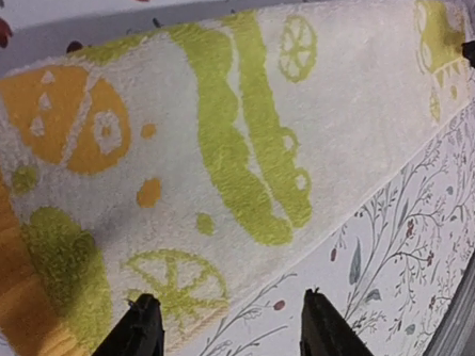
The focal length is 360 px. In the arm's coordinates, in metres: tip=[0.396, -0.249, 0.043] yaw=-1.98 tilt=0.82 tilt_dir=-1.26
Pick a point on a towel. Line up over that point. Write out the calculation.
Towel: at (176, 162)
Spot straight below the gripper: (168, 274)
Offset right in the picture ≈ 0.004 m
Offset up in the picture ≈ 0.041 m
Picture right, in the arm's axes = (cos(yaw), sin(yaw)) = (cos(-1.98), sin(-1.98)) = (-0.398, -0.917)
Picture up, in the arm's axes = (-sin(yaw), cos(yaw)) = (0.917, -0.398)
Move = offset right · picture right + offset up · picture up = 0.004 · (-0.398, -0.917) + 0.041 · (0.917, -0.398) = (0.036, -0.020) m
Target = tip + move = (0.396, -0.249) + (0.036, -0.020) = (0.432, -0.269) m
Distance to move = √(0.036² + (-0.020)²) = 0.041 m
Lined up before moving (within 0.02 m)? 0.041 ≥ 0.02, so no
